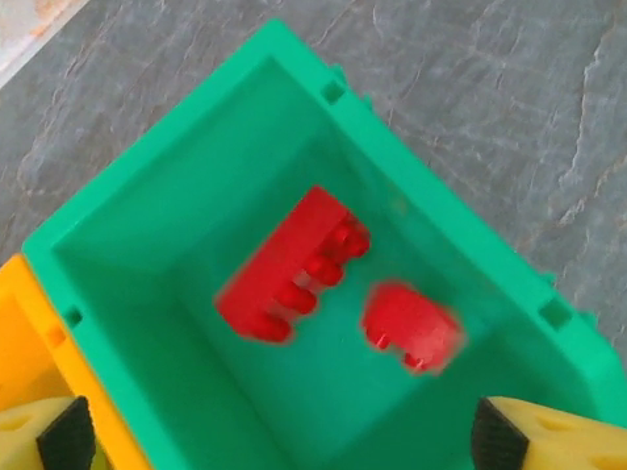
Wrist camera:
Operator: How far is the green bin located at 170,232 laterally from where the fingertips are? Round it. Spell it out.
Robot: Five centimetres to the left
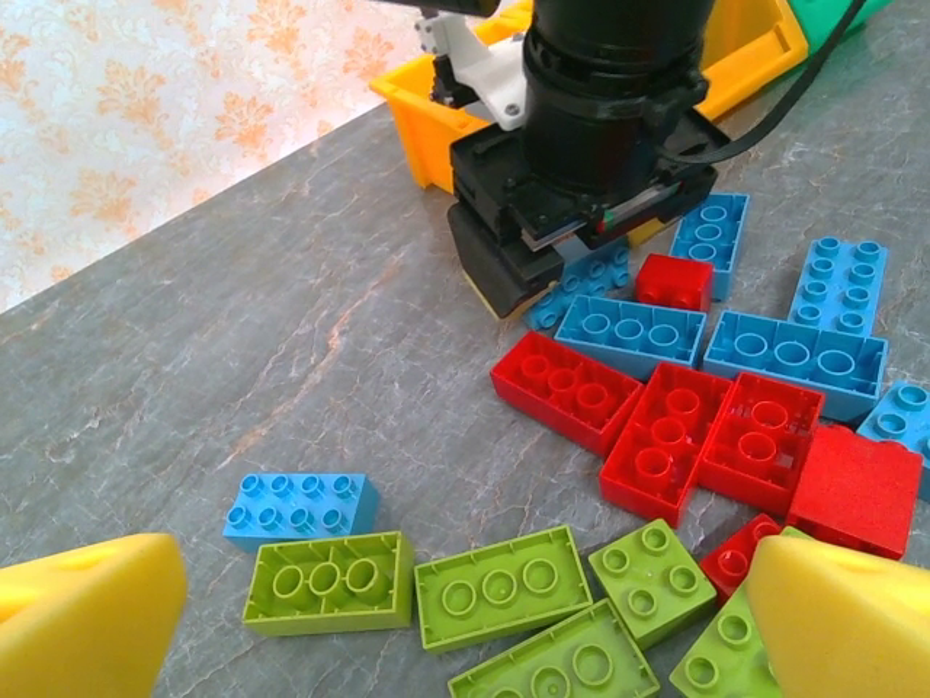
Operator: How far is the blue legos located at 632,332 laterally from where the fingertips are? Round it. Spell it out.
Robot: Eight centimetres to the right
